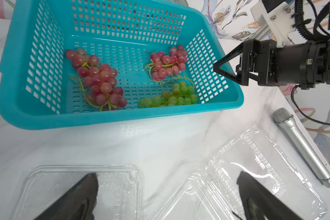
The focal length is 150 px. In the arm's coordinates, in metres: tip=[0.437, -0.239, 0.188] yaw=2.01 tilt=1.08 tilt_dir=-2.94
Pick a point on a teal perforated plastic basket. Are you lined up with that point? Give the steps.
Teal perforated plastic basket: at (119, 116)
Where the gripper would land if it went straight down: (126, 190)
Gap right in the image ≈ -0.034 m
Gap up in the image ≈ 0.069 m
Image right, in the arm's axes = (cos(yaw), sin(yaw)) = (cos(2.01), sin(2.01)) = (-0.425, 0.905)
Image up, in the arm's axes = (-sin(yaw), cos(yaw)) = (-0.905, -0.425)
Move = gap right · image right + gap up · image up = -0.034 · (-0.425, 0.905) + 0.069 · (-0.905, -0.425) = (-0.048, -0.060) m
Goal = tip + move = (0.437, -0.239) + (-0.048, -0.060) = (0.389, -0.299) m
Distance to move = √((-0.048)² + (-0.060)²) = 0.077 m
Lined up (within 0.02 m)? 0.077 ≥ 0.02, so no
